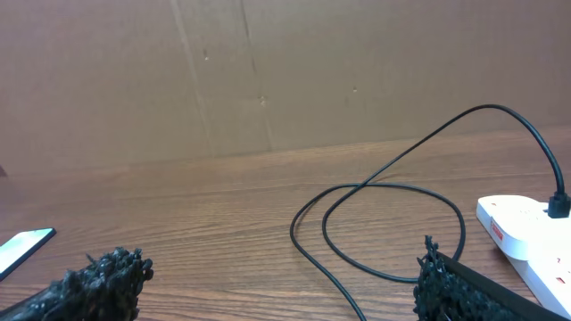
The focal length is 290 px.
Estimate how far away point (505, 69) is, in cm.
51.3
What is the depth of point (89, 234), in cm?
48.2
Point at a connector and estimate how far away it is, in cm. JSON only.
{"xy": [559, 201], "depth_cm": 25.4}
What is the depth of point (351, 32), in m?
0.534
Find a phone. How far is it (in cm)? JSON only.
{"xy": [20, 246], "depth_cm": 47.1}
